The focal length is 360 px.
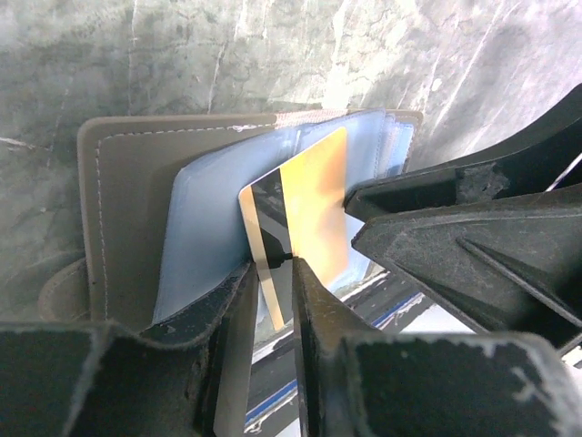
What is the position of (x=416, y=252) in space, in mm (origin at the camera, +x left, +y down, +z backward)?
(-46, 12, -130)

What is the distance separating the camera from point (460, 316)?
0.436 ft

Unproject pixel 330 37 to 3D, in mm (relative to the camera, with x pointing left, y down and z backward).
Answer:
(-14, -64, -123)

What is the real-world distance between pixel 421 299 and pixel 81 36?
349 millimetres

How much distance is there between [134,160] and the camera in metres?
0.09

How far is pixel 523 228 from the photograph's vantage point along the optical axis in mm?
120

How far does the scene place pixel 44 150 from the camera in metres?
0.08

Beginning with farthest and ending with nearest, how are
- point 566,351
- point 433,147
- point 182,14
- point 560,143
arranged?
1. point 433,147
2. point 560,143
3. point 566,351
4. point 182,14

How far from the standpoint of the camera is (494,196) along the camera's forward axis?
16.1 centimetres

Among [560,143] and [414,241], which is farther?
[560,143]

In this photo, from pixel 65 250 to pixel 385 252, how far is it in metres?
0.10

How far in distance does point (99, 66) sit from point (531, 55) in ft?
0.96

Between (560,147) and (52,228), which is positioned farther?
(560,147)

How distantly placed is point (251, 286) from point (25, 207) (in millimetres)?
67

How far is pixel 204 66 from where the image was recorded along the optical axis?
9.8cm

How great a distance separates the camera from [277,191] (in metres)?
0.13

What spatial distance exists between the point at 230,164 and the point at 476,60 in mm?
172

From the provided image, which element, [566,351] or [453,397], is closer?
[453,397]

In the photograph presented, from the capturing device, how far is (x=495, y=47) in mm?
212

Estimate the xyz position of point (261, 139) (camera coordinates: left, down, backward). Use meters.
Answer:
(0.010, -0.027, -0.119)

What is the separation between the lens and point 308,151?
13.5 cm

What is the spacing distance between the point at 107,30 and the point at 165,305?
0.271ft

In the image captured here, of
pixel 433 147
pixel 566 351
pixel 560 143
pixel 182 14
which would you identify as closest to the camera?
pixel 182 14
